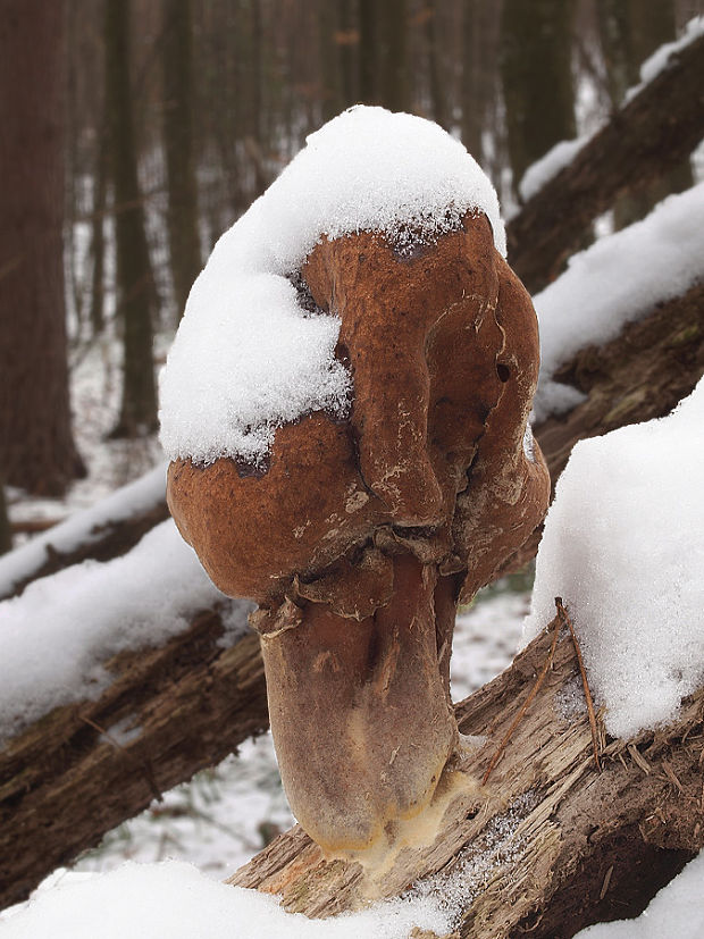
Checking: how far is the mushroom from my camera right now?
Around 180 mm.
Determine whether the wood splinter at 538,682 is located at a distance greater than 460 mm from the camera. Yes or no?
no
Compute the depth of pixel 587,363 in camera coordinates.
Somewhere near 296 mm.
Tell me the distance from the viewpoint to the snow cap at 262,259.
It's about 189 mm away.
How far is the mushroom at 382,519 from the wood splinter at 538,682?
My estimate is 44 mm.
